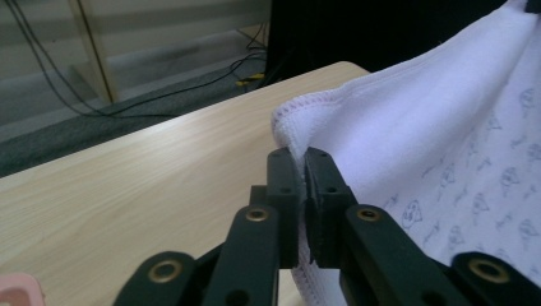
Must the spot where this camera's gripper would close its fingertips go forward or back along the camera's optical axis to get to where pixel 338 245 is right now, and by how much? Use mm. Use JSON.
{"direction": "back", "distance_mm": 35}

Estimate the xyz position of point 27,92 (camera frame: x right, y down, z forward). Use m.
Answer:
(-1.150, -0.288, 1.299)

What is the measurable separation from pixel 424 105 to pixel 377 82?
0.124 ft

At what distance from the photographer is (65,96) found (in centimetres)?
134.0

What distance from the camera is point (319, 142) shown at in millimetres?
144

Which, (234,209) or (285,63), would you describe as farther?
(285,63)

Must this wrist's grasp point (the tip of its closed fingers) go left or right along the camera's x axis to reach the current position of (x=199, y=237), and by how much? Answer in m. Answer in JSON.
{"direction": "left", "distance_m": 0.082}

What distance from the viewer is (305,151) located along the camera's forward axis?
0.392 ft

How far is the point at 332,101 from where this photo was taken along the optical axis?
0.503ft

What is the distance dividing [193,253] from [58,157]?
1.170m

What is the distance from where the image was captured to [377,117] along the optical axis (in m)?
0.170

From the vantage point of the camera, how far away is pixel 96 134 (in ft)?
4.067

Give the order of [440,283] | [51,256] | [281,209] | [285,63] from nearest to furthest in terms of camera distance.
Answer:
[440,283] → [281,209] → [51,256] → [285,63]

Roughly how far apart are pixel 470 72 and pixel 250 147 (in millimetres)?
259

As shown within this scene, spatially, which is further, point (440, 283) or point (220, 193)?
point (220, 193)

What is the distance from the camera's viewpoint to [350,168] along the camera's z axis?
0.148 meters

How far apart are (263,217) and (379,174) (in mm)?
110

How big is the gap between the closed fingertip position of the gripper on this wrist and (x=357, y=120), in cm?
7.3

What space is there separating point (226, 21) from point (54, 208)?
1.564m

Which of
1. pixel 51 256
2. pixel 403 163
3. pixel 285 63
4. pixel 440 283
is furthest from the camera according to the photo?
pixel 285 63

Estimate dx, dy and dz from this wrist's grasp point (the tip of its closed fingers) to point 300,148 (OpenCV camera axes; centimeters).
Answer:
(0.3, -0.9, 0.5)

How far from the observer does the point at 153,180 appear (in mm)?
325

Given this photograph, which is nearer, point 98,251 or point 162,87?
point 98,251

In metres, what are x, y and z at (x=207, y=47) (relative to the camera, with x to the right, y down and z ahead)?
(-0.444, -0.739, 1.933)

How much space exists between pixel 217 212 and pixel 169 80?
1.481 m

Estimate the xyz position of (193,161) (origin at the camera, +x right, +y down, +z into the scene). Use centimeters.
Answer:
(-9.9, 1.0, 35.4)

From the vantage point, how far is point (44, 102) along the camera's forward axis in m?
1.308
